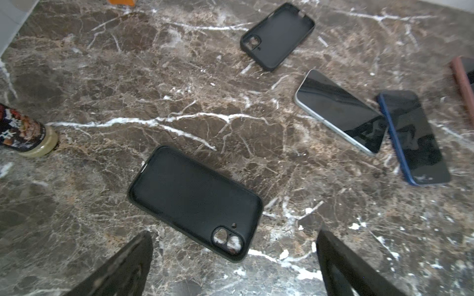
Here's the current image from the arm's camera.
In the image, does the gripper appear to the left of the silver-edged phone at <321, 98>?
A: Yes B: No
A
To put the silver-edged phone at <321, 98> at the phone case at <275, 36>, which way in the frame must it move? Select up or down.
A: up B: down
A
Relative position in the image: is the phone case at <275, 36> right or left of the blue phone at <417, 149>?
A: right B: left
B
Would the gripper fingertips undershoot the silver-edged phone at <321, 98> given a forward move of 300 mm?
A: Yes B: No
B
